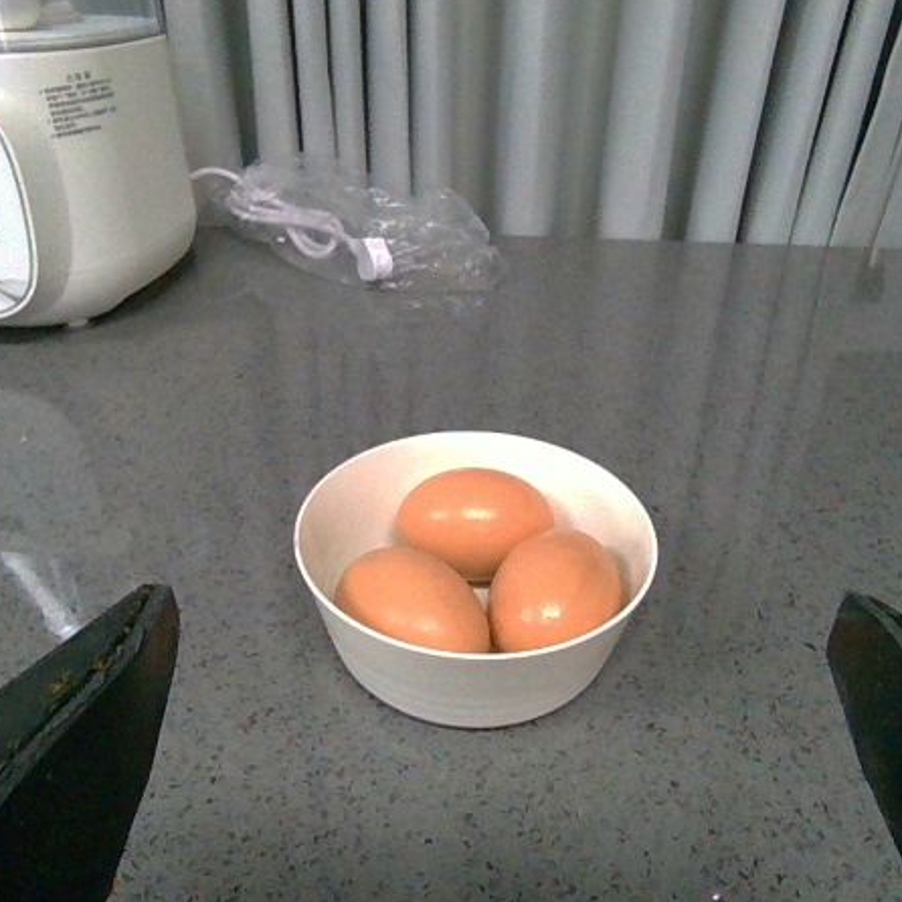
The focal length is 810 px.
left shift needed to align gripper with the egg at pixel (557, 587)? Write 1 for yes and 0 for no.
0
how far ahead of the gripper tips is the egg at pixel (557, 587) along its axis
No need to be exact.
approx. 4 inches
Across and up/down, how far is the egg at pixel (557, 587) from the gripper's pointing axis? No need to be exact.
right: 1 inch, then down: 4 inches
